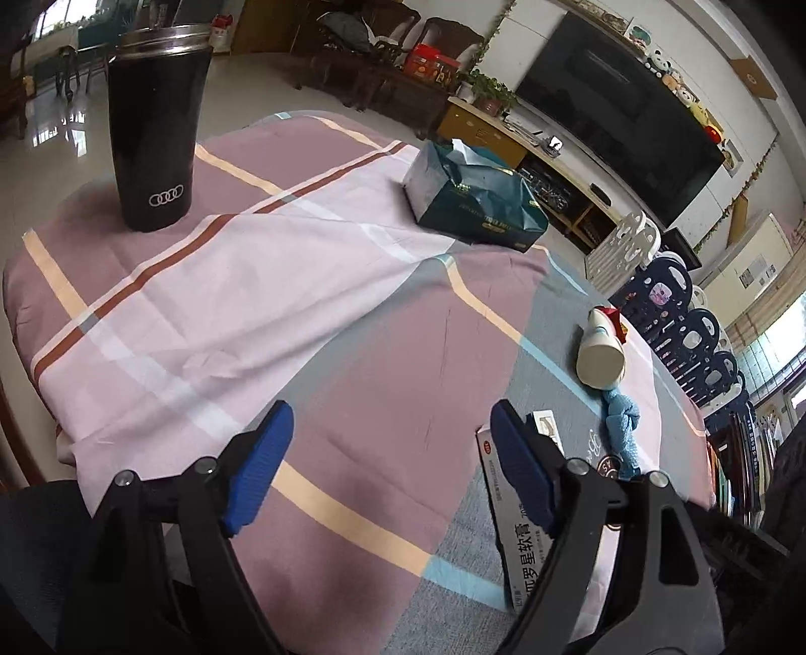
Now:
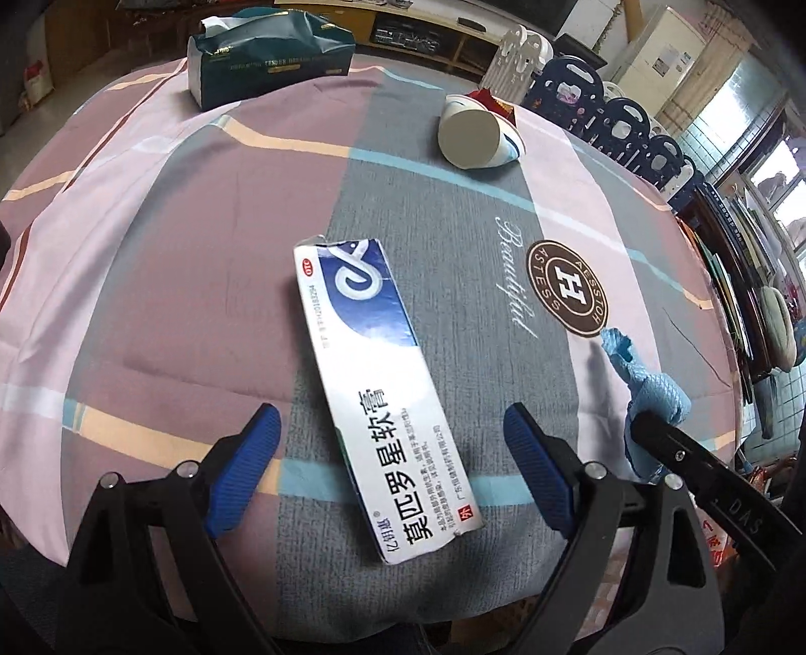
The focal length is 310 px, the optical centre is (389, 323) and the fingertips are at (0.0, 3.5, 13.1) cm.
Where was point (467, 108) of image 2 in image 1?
[610, 342]
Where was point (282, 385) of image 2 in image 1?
[449, 507]
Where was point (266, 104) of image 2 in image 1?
[478, 261]
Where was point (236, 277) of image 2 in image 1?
[437, 422]
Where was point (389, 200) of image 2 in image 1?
[537, 395]
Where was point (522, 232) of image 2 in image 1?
[601, 445]
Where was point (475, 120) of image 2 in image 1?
[612, 356]
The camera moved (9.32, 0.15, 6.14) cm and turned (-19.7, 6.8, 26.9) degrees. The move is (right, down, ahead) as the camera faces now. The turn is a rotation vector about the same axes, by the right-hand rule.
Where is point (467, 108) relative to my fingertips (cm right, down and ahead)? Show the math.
Match in image 1: (610, 342)
Lens distortion: too large to triangulate
Estimated depth ≈ 18.8 cm
Right of the camera ≈ 5.9 cm
Down from the camera ≈ -16.4 cm
From the fingertips = (right, down, depth) − fingertips = (5.9, -16.4, 18.8) − (0.0, 3.5, 13.1) = (5.9, -19.9, 5.7) cm
Between the fingers? no
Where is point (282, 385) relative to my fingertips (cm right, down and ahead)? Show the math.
Match in image 1: (449, 507)
Lens distortion: too large to triangulate
Estimated depth ≈ 12.4 cm
Right of the camera ≈ -4.5 cm
Down from the camera ≈ 2.6 cm
From the fingertips = (right, down, depth) − fingertips = (-4.5, 2.6, 12.4) − (0.0, 3.5, 13.1) = (-4.5, -0.9, -0.7) cm
Between the fingers? maybe
